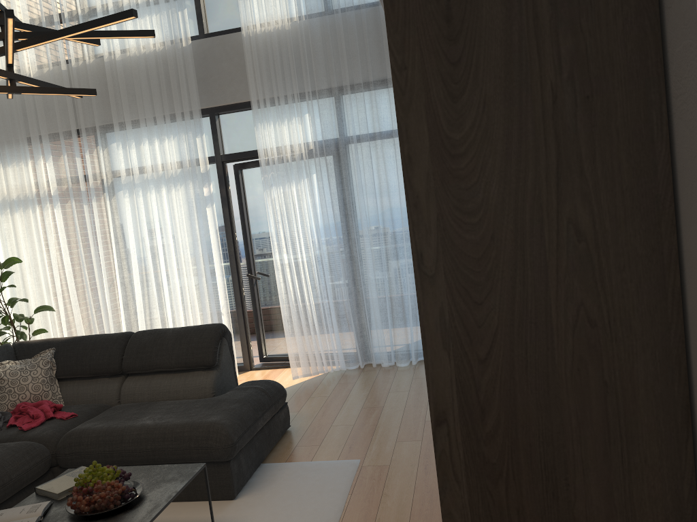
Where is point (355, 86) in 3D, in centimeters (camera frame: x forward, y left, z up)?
(509, -6, 147)

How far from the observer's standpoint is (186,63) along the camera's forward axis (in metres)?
5.33

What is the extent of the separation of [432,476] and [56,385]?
8.19 feet

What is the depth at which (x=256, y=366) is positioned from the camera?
5.91 m

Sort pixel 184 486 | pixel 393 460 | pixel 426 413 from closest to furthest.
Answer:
pixel 184 486 < pixel 393 460 < pixel 426 413

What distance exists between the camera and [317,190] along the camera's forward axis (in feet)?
17.5

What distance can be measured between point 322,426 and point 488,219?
3455 mm

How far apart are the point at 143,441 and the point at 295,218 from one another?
2549mm

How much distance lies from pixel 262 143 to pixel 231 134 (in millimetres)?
540

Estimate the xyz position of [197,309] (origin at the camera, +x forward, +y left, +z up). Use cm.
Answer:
(558, 139, -45)

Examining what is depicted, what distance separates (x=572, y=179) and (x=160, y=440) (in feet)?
9.28

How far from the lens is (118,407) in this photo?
3.59 meters

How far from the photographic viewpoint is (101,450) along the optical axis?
3132mm

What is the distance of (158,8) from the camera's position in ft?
17.8

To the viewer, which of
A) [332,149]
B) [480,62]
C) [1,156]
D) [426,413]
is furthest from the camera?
[1,156]

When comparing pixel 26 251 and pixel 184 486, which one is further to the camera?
pixel 26 251

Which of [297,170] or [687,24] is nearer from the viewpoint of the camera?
[687,24]

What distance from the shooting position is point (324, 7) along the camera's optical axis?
5035 mm

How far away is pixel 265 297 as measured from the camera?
5.91 m

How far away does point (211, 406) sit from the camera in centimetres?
336

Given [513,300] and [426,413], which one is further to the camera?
[426,413]

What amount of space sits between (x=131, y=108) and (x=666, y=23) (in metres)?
5.40

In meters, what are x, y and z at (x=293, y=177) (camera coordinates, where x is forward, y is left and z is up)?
(5.22, 0.48, 0.73)
